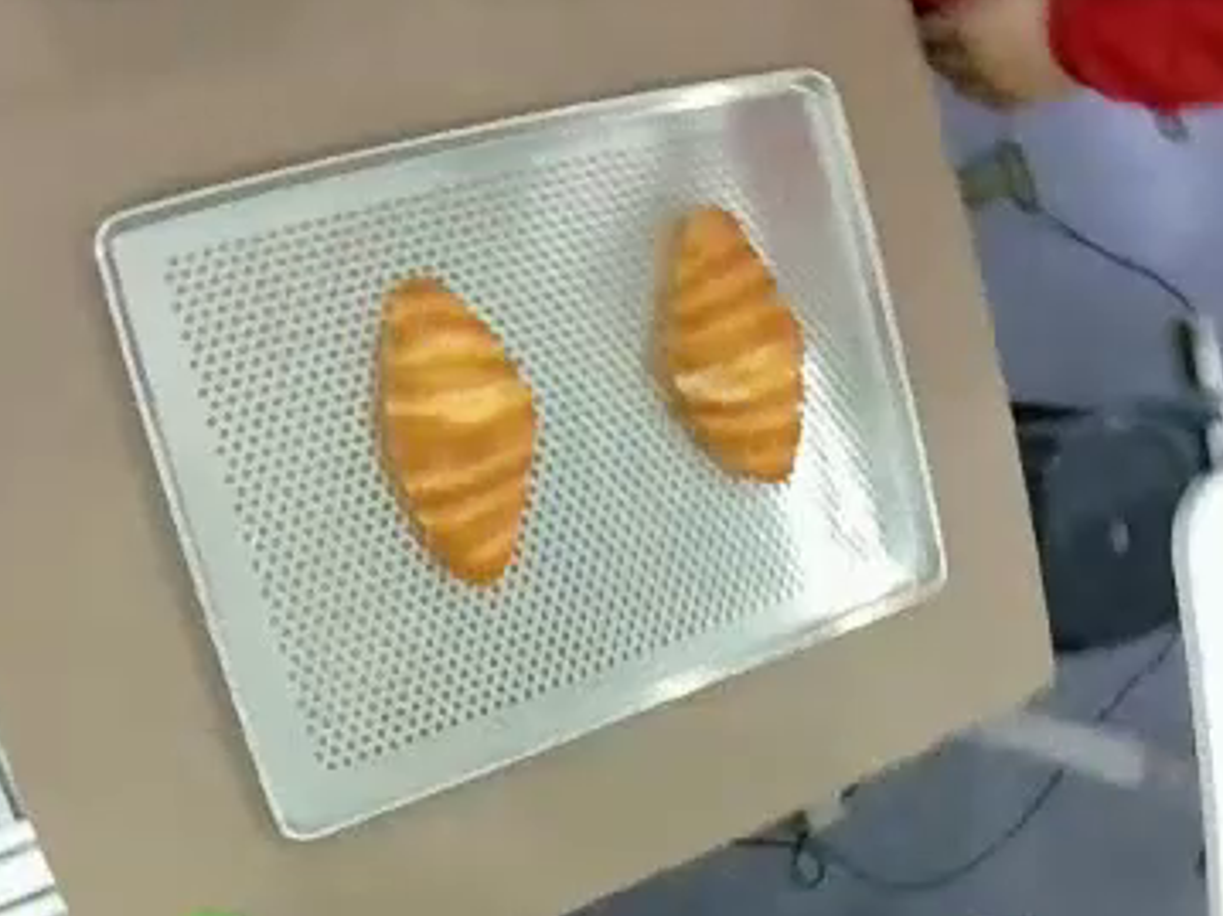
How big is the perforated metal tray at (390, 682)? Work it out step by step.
Real span ≈ 31.0 cm
Edges: (455, 134), (624, 716)
Apparent span = √((624 - 455)² + (716 - 134)²) = 606 px
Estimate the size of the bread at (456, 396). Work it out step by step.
Real span ≈ 12.9 cm
Edges: (456, 297), (456, 573)
Apparent span = 573 - 297 = 276 px
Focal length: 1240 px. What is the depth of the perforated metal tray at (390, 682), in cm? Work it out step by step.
Distance from the camera = focal length · real span / apparent span = 1240 · 31.0 / 606 = 63.4 cm
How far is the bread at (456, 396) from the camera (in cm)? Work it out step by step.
Distance from the camera = focal length · real span / apparent span = 1240 · 12.9 / 276 = 58.0 cm
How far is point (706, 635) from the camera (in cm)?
66.2
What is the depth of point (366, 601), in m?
0.587
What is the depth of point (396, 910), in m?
0.610
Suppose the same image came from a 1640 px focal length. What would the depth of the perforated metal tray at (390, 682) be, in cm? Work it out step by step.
Distance from the camera = focal length · real span / apparent span = 1640 · 31.0 / 606 = 83.9 cm
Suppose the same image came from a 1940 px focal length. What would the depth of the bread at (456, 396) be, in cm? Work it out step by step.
Distance from the camera = focal length · real span / apparent span = 1940 · 12.9 / 276 = 90.7 cm
